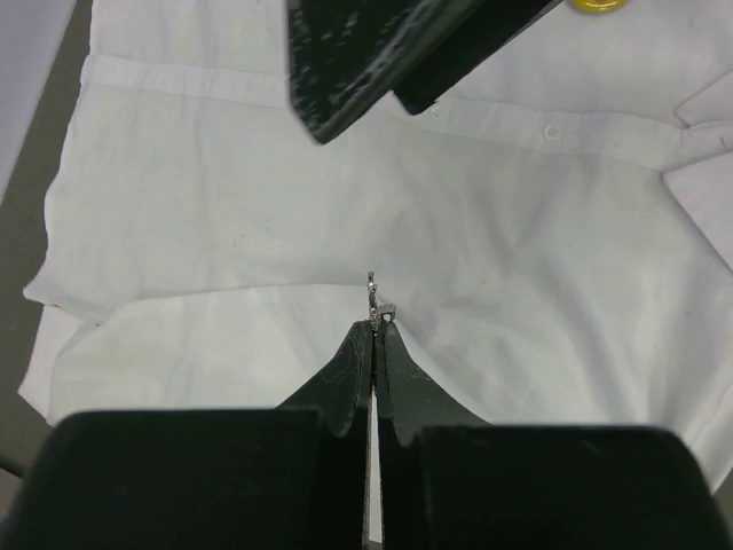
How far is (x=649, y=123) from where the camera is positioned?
26.2cm

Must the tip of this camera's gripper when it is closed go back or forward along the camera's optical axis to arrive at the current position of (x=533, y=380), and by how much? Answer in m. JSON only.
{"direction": "forward", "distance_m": 0.119}

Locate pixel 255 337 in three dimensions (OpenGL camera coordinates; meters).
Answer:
(-0.089, -0.047, -0.344)

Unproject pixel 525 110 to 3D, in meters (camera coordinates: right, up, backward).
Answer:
(0.101, 0.110, -0.296)

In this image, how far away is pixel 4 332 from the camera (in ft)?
1.516

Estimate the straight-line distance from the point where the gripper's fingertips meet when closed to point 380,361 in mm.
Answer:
41

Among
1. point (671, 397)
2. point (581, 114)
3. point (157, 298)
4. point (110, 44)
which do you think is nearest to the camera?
point (671, 397)

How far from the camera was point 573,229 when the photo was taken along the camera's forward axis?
272mm

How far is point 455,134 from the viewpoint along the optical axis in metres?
0.311

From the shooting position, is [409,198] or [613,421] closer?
[613,421]

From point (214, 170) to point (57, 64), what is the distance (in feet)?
0.905

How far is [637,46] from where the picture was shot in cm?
27.6

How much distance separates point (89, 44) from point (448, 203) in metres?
0.425

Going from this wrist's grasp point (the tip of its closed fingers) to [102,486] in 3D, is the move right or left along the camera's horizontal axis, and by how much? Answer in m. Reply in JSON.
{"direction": "left", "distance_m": 0.020}

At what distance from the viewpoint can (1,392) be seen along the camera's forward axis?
0.451 m

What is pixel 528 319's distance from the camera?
27.6 cm

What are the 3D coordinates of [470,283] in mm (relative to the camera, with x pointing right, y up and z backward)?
(64, -5, -292)

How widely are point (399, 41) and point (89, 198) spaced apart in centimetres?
45.3

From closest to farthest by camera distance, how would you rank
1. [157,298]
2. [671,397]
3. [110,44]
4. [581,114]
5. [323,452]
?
[323,452]
[671,397]
[581,114]
[157,298]
[110,44]

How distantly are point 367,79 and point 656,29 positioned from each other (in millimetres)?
283

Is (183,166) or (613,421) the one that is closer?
(613,421)

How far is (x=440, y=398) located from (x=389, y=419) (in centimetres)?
1.6

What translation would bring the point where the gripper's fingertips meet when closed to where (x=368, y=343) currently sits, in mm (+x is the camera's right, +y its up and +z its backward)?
(-2, 1, 26)

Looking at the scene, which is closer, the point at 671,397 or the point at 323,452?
the point at 323,452

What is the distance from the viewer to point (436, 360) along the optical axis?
0.921 ft

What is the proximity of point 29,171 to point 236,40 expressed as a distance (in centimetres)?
28.5

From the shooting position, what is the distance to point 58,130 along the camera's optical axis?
0.472 meters
